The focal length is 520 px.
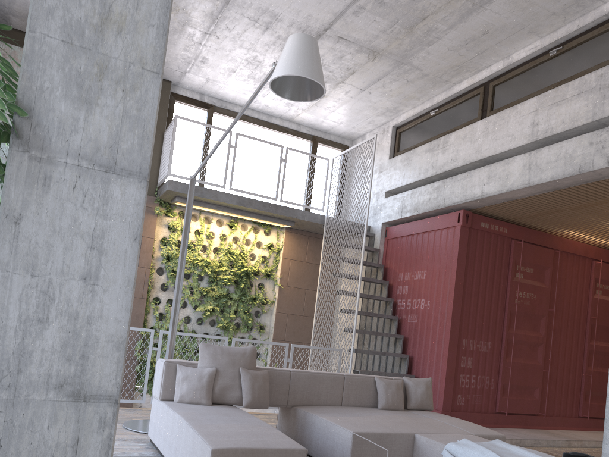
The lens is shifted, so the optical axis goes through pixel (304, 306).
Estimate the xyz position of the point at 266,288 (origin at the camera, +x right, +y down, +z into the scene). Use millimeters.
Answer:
(-699, -348, 9648)

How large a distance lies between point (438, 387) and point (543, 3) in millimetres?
4901

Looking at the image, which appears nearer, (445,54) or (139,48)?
(139,48)

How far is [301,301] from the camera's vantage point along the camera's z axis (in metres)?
9.76

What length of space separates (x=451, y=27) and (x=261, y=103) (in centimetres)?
381

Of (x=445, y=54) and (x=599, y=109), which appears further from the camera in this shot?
(x=445, y=54)

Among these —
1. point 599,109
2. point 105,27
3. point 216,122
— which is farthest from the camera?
point 216,122

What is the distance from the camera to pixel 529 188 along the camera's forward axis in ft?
21.1

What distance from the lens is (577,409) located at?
8631 millimetres

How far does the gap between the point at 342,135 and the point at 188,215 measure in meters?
5.58

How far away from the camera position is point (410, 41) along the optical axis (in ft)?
22.4

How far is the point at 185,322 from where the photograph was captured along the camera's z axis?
362 inches

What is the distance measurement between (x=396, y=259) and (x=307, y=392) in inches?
167

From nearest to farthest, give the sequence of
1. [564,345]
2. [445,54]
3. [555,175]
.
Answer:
[555,175] → [445,54] → [564,345]

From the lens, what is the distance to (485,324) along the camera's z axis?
7.72m

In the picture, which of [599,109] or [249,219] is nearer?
[599,109]

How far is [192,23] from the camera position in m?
6.99

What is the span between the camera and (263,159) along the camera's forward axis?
31.6ft

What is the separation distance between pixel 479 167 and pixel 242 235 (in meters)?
4.19

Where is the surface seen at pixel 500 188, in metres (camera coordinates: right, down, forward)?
(2.53, -1.53, 6.74)

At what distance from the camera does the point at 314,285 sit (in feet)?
32.4

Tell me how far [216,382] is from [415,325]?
14.3 feet

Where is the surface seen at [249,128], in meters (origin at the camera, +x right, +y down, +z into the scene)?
(-1.00, -3.25, 9.52)
